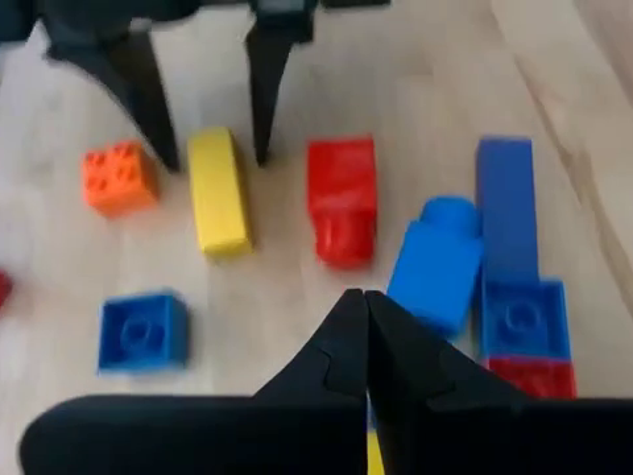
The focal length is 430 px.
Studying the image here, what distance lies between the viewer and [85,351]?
20.8 cm

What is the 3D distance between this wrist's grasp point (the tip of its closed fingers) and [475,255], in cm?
8.1

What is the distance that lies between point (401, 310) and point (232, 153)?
0.522 feet

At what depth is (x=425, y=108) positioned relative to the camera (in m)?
0.24

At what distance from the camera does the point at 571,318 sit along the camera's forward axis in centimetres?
18.4

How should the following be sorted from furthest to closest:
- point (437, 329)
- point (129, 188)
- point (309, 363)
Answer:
point (129, 188) → point (437, 329) → point (309, 363)

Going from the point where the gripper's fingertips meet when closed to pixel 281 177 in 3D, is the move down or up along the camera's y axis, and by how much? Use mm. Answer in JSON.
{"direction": "up", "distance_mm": 53}

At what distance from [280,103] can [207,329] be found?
0.14 m

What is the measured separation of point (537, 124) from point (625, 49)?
0.07 m

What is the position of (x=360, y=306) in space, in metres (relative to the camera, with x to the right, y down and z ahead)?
(0.010, 0.015, 0.093)

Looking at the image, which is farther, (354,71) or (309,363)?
(354,71)

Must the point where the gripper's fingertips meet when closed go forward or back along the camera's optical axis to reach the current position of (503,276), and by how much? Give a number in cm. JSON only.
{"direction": "forward", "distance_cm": 6.8}

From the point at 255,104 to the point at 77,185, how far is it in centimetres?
11.9

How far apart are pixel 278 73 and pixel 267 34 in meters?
0.02

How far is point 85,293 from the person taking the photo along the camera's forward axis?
8.68 inches

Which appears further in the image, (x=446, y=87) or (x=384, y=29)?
(x=384, y=29)

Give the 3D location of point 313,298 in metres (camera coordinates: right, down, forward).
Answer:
(-0.002, 0.029, 0.204)

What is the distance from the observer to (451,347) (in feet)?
0.24

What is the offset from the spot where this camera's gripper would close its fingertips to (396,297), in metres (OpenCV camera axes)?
(0.019, 0.003, 0.058)

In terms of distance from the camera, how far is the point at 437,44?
0.26 meters

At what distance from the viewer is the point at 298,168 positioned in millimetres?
235

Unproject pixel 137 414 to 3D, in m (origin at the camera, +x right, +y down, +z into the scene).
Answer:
(-0.015, 0.015, 0.035)

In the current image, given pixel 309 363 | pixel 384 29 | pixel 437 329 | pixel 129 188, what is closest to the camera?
pixel 309 363

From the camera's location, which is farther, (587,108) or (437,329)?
(587,108)

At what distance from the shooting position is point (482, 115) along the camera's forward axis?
0.23m

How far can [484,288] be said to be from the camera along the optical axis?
0.563 feet

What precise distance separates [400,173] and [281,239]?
0.234 ft
